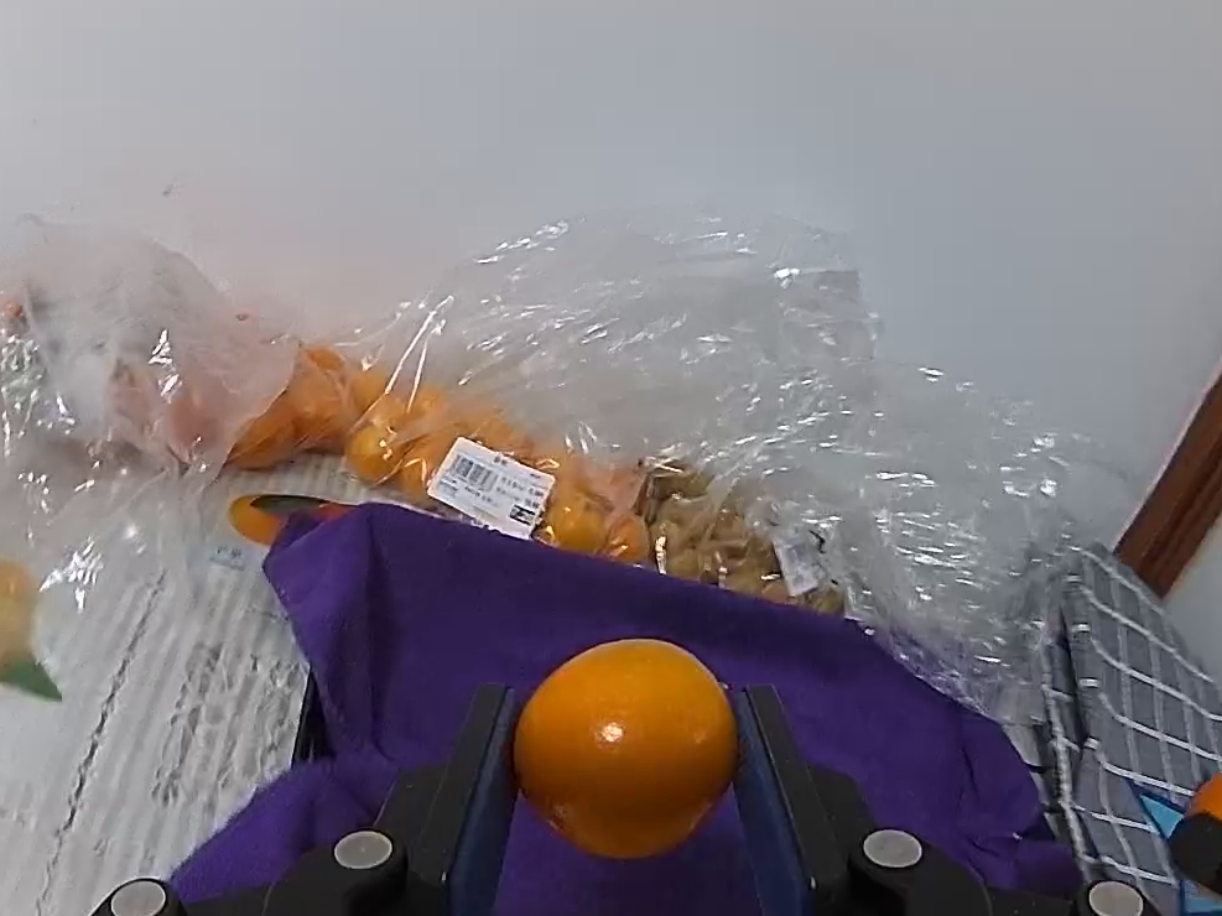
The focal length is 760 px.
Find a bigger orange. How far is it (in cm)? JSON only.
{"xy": [625, 749], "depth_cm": 10.2}
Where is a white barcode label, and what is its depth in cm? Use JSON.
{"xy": [488, 487], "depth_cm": 38.3}
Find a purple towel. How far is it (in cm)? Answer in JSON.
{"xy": [412, 610], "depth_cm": 30.5}
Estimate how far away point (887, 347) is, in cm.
51.7
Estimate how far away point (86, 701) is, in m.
0.210
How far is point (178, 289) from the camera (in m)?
0.292
